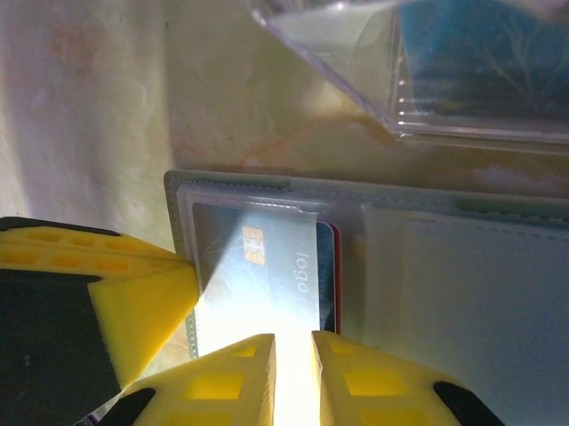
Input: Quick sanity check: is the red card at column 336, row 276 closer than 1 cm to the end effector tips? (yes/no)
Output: no
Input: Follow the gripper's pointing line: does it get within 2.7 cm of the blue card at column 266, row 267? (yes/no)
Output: yes
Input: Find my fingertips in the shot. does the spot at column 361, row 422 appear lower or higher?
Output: lower
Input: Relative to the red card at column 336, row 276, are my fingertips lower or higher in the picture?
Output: lower
